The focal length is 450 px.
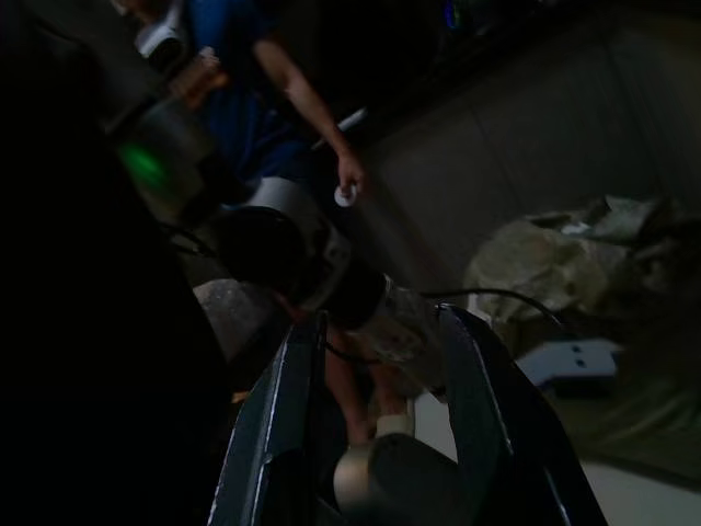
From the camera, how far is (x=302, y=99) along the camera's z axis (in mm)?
1196

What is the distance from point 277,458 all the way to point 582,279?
2.587ft

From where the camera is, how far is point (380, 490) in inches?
14.03

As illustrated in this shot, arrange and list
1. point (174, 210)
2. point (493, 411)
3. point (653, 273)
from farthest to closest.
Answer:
point (653, 273) → point (174, 210) → point (493, 411)

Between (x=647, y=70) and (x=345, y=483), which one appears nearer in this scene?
(x=345, y=483)

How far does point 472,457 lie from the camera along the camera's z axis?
7.9cm

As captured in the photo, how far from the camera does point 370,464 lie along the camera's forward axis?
364 mm

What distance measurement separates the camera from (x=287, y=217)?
0.29 meters

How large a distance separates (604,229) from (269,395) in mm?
840

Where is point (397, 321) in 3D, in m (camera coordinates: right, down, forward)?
(0.037, 0.054, 0.349)

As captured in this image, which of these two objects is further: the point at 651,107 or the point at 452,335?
the point at 651,107

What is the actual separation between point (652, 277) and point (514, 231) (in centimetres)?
24.6

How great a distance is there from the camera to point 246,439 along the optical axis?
7.4 centimetres

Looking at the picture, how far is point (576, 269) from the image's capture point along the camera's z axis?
29.70 inches

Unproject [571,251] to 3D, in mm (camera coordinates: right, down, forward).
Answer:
(385, -1, 770)

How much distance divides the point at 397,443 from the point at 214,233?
9.01 inches

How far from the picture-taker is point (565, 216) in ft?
3.01
